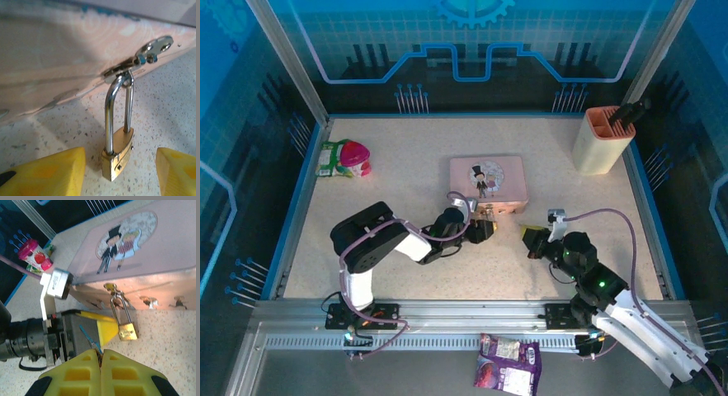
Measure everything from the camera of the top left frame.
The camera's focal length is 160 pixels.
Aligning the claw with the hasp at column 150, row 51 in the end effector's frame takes 1cm to the right and 6cm up.
